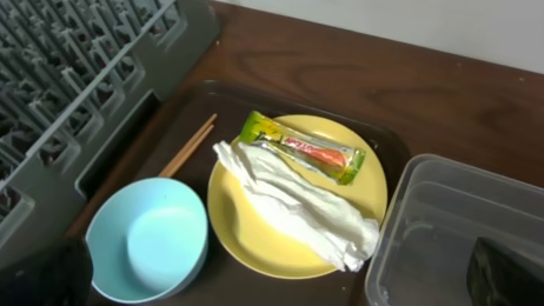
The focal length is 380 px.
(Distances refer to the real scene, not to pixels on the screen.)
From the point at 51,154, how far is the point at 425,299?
39.2 cm

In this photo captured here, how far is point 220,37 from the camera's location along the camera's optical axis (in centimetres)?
57.3

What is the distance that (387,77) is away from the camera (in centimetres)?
49.2

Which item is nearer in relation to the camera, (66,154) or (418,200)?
(418,200)

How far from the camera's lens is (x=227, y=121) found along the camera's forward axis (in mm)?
481

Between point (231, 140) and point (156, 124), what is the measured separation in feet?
0.348

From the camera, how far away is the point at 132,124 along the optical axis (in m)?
0.473

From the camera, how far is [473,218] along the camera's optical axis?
348 millimetres

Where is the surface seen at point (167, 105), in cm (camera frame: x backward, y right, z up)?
(-50.6, -13.9, 6.4)

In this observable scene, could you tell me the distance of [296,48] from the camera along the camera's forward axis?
0.539 meters

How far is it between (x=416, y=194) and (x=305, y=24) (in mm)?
323

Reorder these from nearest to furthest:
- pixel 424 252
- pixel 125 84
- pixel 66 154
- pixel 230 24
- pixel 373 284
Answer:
pixel 373 284 → pixel 424 252 → pixel 66 154 → pixel 125 84 → pixel 230 24

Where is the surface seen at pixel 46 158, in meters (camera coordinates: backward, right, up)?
(-0.394, -0.233, -0.005)

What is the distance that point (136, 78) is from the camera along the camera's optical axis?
18.12 inches

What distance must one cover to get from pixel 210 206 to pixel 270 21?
31.9 centimetres

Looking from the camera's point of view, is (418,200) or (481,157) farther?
(481,157)

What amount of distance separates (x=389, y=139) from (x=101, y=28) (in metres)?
0.459

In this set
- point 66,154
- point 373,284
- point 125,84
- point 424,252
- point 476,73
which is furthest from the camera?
point 476,73

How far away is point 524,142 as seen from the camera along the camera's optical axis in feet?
1.378

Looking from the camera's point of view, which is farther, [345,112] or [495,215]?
[345,112]

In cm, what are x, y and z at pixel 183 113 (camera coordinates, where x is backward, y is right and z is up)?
(-49.6, -11.6, 5.2)

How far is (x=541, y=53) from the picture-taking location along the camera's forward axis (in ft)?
1.451

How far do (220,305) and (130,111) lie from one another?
251 mm
